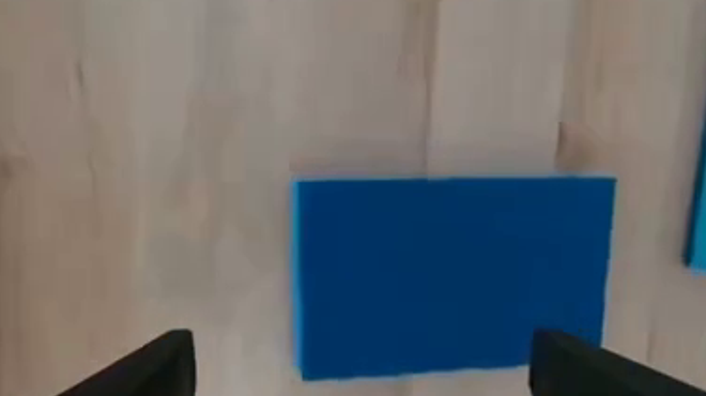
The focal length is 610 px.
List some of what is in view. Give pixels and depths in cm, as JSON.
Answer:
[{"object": "dark-blue sponge", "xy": [453, 274], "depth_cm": 19.9}]

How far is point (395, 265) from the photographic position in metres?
0.19

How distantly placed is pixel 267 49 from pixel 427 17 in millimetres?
52

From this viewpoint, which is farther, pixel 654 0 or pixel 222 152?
pixel 654 0

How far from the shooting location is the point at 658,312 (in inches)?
9.19

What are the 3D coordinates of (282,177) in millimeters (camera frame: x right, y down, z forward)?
(-23, -6, 195)

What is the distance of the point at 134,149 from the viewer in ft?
0.60

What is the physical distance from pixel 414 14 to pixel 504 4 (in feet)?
0.10

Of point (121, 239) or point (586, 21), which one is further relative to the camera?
point (586, 21)

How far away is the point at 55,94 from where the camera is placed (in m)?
0.18

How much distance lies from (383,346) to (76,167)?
0.364ft

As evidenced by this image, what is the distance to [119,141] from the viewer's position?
0.18 meters

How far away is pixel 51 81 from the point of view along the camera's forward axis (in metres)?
0.18

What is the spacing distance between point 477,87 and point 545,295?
0.240 ft

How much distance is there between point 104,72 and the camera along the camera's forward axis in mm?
180

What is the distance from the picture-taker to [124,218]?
184 millimetres

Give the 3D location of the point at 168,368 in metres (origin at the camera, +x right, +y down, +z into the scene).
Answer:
(-0.027, 0.025, 0.086)

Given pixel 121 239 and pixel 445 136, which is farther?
pixel 445 136
